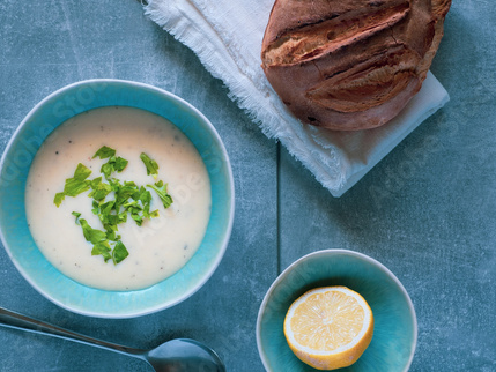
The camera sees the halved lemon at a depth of 56.1 cm.
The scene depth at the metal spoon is 60.1 cm.
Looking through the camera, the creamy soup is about 58.6 cm away.
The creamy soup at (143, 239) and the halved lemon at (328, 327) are 13.8 cm apart.
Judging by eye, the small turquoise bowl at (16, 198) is 58.0 cm from the camera.
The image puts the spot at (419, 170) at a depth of 62.6 cm.
